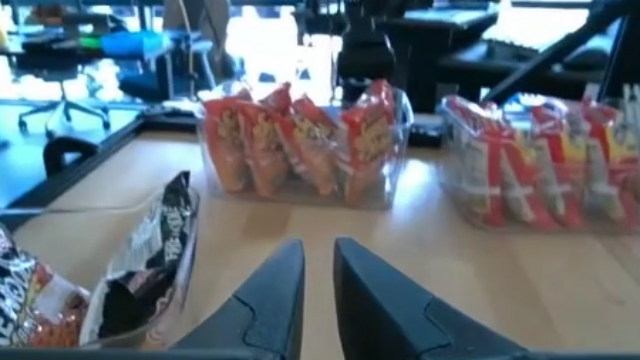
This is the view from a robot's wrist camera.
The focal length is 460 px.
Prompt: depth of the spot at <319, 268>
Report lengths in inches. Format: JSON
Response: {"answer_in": 17.5}

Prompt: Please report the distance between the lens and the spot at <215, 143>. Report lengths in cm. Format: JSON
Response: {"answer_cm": 55.0}

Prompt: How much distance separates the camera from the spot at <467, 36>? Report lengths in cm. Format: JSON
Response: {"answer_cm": 122.3}

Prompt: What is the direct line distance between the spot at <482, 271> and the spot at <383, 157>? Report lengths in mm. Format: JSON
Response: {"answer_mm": 167}

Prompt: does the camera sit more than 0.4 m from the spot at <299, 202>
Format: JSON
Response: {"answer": true}

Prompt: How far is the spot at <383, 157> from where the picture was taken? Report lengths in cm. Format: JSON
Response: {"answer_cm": 54.9}

